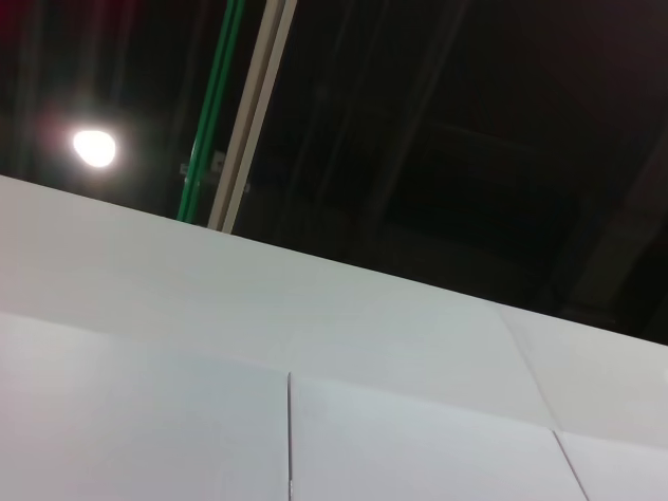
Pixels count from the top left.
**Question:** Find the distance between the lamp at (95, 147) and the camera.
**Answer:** about 2.33 m

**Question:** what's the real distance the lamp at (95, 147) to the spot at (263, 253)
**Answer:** about 1.45 m

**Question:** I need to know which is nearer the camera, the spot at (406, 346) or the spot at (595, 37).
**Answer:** the spot at (406, 346)

